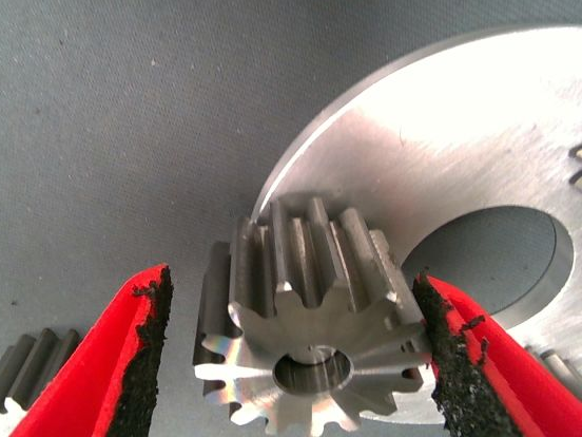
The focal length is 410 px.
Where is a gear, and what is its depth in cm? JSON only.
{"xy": [311, 334], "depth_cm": 7.8}
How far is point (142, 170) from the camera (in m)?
0.109
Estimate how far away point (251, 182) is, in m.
0.112
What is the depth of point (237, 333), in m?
0.078
